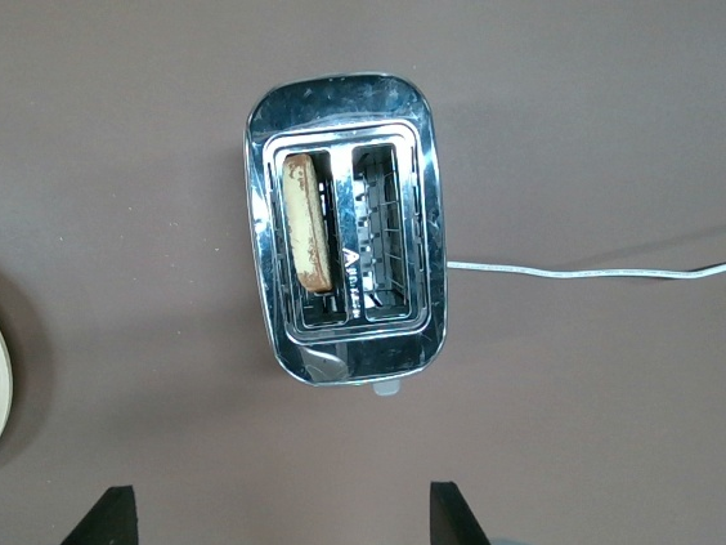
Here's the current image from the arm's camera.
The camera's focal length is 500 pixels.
### Find how much the slice is above or below the end effector axis, per the wrist camera. (in cm) Tell me briefly.
10.2 cm up in the wrist view.

